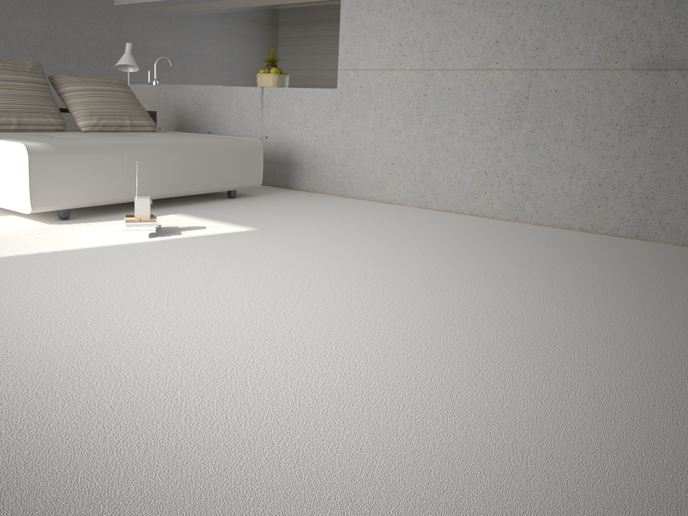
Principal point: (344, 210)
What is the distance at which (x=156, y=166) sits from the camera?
444 centimetres

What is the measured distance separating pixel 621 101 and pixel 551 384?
9.88 ft

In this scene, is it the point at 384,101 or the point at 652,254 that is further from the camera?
the point at 384,101

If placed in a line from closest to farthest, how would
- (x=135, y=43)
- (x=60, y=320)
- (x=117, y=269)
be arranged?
1. (x=60, y=320)
2. (x=117, y=269)
3. (x=135, y=43)

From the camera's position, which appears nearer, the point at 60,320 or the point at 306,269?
the point at 60,320

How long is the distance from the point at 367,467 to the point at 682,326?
5.62ft

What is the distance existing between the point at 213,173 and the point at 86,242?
164 centimetres

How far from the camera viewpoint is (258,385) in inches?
68.9

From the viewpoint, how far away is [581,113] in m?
4.37

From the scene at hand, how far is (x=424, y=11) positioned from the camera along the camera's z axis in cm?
500

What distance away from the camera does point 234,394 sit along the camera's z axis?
5.55ft

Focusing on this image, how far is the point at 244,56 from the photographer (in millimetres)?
10501

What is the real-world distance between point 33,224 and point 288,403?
289 cm

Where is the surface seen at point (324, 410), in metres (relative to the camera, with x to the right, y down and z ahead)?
(-0.05, 0.55, 1.62)

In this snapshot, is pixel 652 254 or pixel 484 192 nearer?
pixel 652 254

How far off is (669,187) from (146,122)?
176 inches

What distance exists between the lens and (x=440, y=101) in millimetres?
5004

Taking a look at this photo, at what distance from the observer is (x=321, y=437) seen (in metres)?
1.49

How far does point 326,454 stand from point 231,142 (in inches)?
156

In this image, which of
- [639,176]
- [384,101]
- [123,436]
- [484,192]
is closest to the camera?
[123,436]

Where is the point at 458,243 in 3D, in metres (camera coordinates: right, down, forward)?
(0.74, 0.21, 3.83)

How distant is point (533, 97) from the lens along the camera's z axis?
4560mm

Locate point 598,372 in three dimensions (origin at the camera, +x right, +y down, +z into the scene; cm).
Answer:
(84, 53, 195)
